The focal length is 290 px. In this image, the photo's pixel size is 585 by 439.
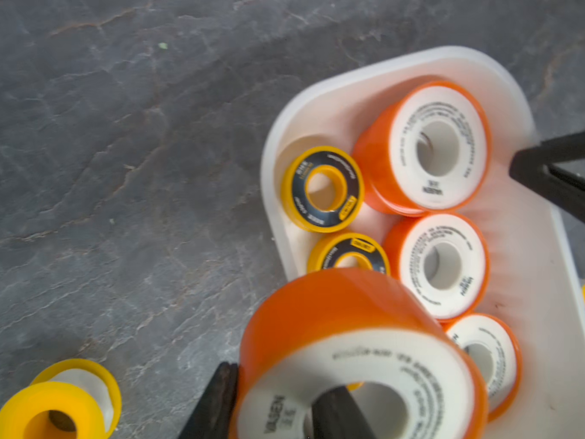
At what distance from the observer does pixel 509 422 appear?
0.206 meters

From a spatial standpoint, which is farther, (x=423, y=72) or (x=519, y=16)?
(x=519, y=16)

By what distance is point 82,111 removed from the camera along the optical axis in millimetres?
175

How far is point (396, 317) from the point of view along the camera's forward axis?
7.6 centimetres

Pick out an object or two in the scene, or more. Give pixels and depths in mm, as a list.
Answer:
- held orange spool [354, 351]: 74 mm

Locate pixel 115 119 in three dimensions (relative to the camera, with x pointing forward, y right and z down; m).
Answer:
(0.180, -0.117, -0.062)

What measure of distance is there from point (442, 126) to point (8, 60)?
10.67 inches

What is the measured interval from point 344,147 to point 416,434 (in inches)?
6.05

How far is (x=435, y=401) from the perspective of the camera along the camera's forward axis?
8.2 cm

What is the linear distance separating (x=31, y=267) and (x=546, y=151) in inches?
12.09

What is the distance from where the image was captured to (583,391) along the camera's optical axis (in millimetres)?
185

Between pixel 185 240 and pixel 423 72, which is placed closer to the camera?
pixel 423 72

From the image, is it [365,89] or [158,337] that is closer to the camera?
[365,89]

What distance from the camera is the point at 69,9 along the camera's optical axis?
0.567ft

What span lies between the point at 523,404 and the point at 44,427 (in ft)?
1.003

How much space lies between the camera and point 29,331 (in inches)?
6.68

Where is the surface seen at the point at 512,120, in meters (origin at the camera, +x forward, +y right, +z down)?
(0.176, 0.129, -0.055)

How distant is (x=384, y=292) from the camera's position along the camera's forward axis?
0.084 metres
